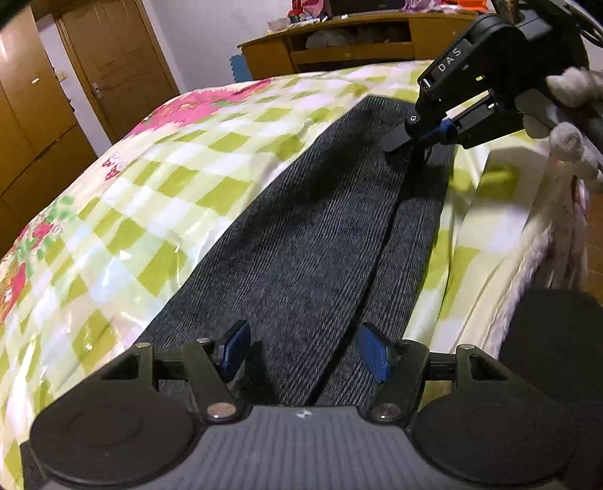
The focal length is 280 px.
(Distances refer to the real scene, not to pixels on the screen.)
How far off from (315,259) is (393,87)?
41.7cm

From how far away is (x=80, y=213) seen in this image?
1.353 ft

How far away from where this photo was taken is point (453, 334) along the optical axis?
13.0cm

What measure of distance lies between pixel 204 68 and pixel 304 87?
2234mm

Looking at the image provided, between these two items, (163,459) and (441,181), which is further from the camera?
(441,181)

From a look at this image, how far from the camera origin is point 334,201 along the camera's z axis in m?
0.22

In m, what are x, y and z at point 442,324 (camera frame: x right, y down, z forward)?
(0.080, 0.036, 0.141)

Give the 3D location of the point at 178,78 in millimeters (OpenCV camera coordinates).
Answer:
(-1278, -1880, 2241)

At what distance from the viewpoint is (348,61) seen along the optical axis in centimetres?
93.9

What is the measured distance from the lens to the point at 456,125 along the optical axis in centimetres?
18.0

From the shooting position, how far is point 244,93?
27.43 inches

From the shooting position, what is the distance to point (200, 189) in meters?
0.32

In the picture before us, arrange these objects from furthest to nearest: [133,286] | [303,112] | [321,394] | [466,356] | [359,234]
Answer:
[303,112], [133,286], [359,234], [321,394], [466,356]

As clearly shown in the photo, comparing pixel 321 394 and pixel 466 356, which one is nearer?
pixel 466 356

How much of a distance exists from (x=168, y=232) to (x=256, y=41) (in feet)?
4.53

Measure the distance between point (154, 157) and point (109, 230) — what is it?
0.550 feet

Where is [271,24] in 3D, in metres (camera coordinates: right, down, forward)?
(-0.158, -1.213, 1.059)

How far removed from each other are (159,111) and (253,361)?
131.0cm

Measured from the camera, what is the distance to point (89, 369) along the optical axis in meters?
0.18

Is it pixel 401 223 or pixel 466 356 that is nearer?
pixel 466 356

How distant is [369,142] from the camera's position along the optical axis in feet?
0.75

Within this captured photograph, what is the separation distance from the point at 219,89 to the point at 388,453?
110.1cm

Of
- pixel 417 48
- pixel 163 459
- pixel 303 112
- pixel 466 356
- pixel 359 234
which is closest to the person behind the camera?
pixel 163 459
